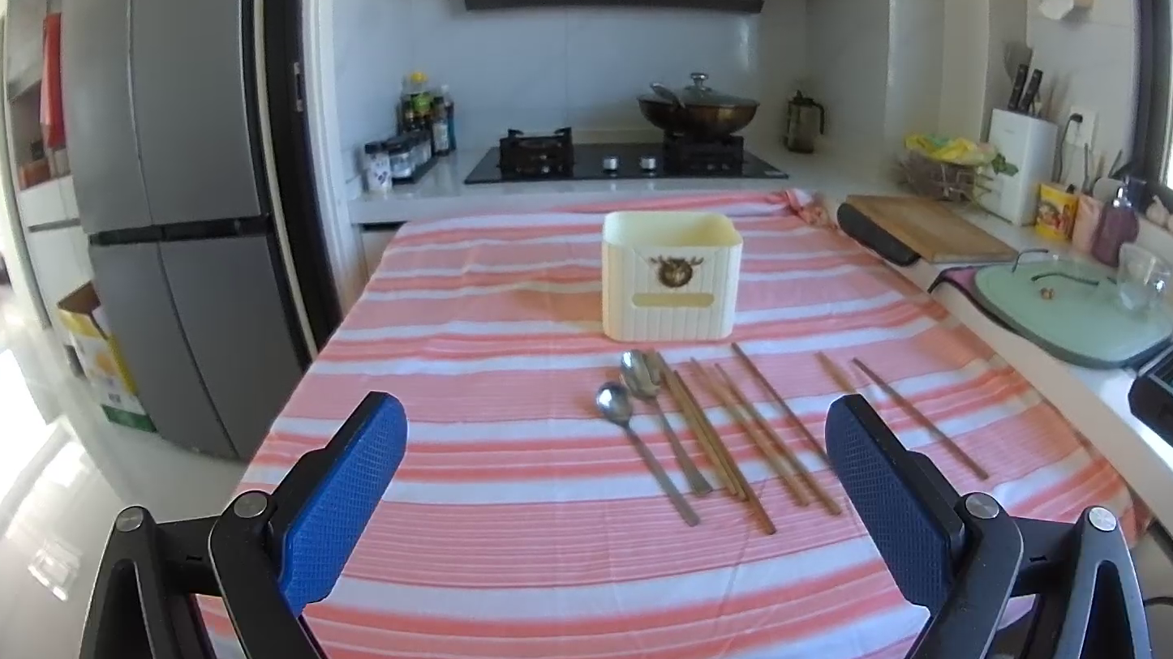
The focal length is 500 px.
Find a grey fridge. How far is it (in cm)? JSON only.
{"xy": [245, 361], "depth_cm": 102.0}
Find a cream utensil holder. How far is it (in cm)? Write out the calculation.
Location: (668, 265)
Edge pixels: (602, 276), (738, 276)
Span in pixels = 738 - 602 = 136 px
True span ≈ 15.7 cm
Depth = focal length · true span / span in pixels = 500 · 15.7 / 136 = 57.7 cm
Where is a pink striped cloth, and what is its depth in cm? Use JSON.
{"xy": [520, 543], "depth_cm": 32.7}
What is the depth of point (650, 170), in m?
1.169
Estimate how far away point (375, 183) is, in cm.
101.5
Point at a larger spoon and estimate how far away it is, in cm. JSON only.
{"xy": [642, 375], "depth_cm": 51.2}
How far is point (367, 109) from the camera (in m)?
1.068
